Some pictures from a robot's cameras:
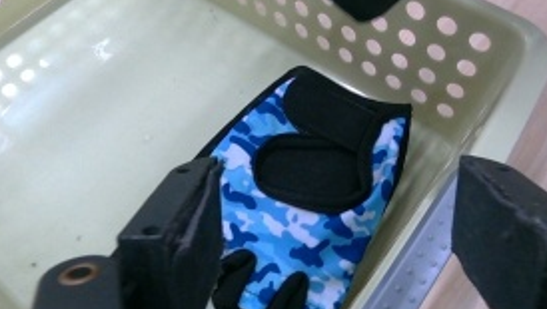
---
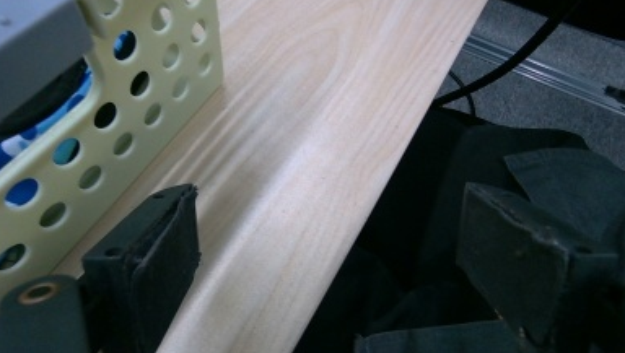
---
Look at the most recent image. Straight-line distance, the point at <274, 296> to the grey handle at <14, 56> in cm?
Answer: 9.4
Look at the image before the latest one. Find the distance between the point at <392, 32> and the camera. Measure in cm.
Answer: 19.9
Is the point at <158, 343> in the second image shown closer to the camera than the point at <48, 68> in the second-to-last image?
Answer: yes
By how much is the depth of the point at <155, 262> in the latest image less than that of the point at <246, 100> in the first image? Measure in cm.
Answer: 17.8
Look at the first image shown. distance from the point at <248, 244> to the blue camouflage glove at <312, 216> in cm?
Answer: 3.0
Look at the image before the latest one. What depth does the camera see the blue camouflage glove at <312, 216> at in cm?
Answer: 18.4
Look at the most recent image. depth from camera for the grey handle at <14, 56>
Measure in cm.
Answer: 5.9
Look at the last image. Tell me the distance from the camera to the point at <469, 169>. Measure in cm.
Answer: 26.9
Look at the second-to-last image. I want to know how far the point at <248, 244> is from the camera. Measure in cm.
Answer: 18.7
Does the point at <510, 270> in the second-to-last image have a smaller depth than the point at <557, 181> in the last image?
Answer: yes
